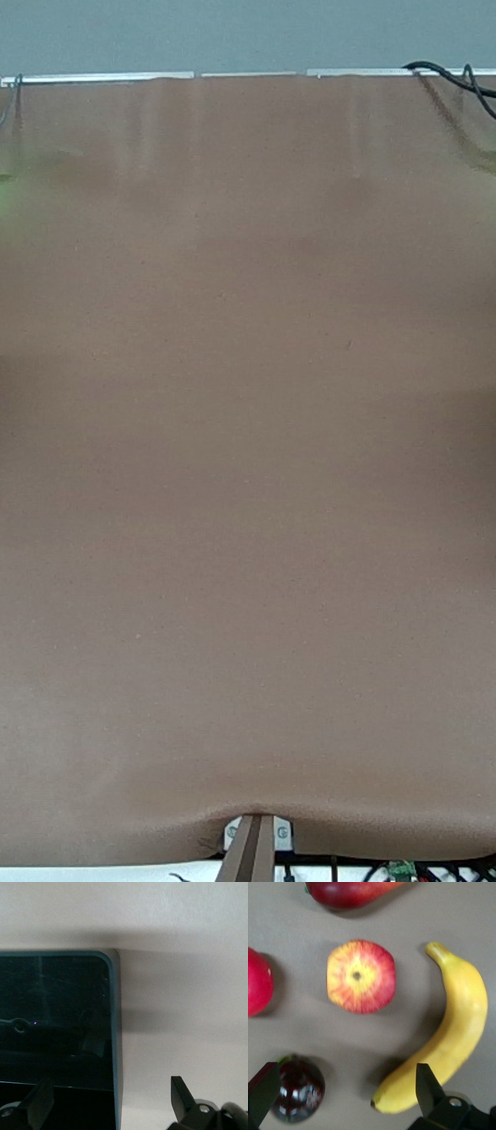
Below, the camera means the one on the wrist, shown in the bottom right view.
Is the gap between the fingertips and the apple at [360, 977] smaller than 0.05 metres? No
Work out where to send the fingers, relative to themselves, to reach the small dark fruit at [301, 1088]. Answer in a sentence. Relative to the gripper's fingertips, the small dark fruit at [301, 1088] is positioned 0.048 metres to the left, 0.038 metres down and 0.054 metres forward.
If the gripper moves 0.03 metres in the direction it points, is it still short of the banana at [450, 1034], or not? Yes
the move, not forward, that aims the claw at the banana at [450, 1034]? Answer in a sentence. The in-plane displacement between the gripper axis and the banana at [450, 1034] amounts to 0.099 metres to the right and 0.010 metres up.
